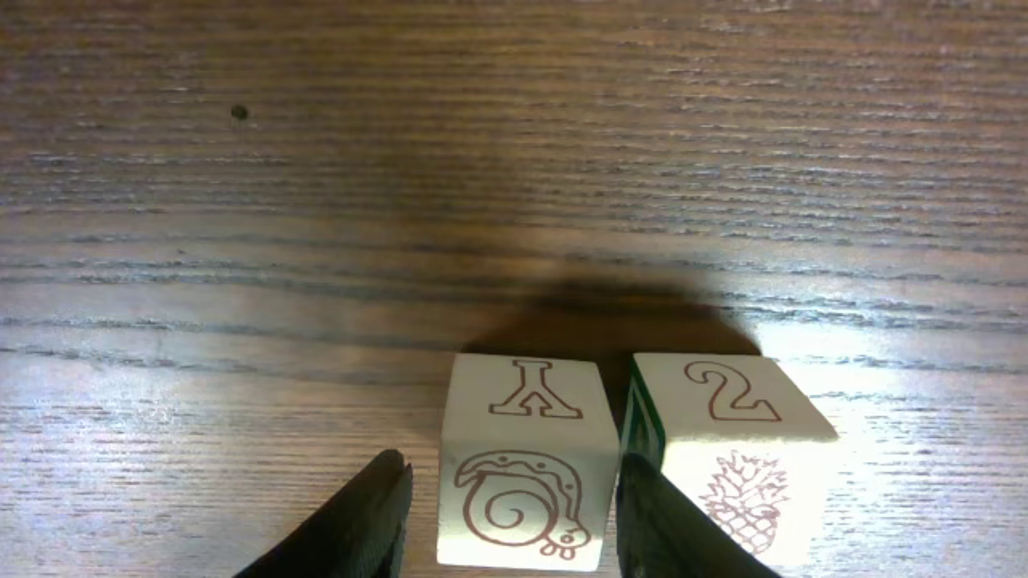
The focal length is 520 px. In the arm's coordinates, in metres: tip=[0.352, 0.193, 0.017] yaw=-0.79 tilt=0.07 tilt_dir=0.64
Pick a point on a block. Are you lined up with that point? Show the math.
Block: pixel (530, 432)
Where the gripper would land: (508, 478)
Gap right in the image ≈ 0.004 m
Gap up in the image ≈ 0.011 m
Image right, in the arm's axes = (cos(yaw), sin(yaw)) = (cos(-0.79), sin(-0.79)) = (0.704, -0.710)
Image up, in the arm's axes = (-sin(yaw), cos(yaw)) = (0.710, 0.704)
Move = gap right × image right + gap up × image up = 0.004 × (0.704, -0.710) + 0.011 × (0.710, 0.704) = (0.011, 0.005) m
New position = tip + move = (0.352, 0.193) + (0.011, 0.005) = (0.363, 0.198) m
Distance to move = √(0.011² + 0.005²) = 0.012 m
Lined up (within 0.02 m)? 0.012 < 0.02, so yes
